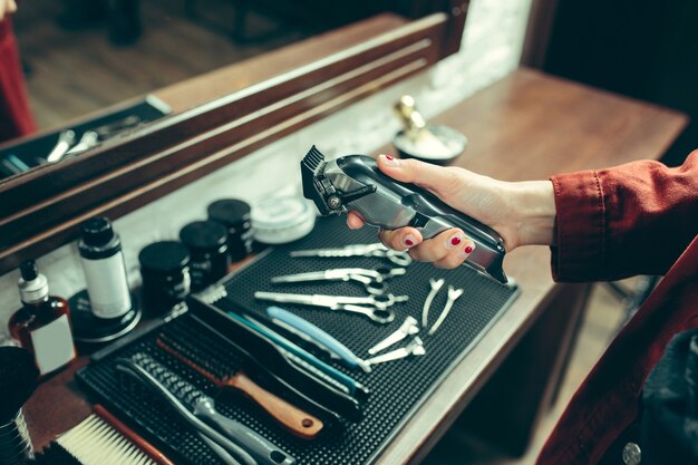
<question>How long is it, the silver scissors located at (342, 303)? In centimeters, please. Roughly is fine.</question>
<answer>15</answer>
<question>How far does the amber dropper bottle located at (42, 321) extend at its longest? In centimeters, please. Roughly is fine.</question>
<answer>10</answer>
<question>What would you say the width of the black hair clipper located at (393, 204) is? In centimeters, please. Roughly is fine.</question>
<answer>4</answer>
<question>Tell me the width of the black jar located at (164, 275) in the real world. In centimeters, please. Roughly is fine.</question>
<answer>5</answer>
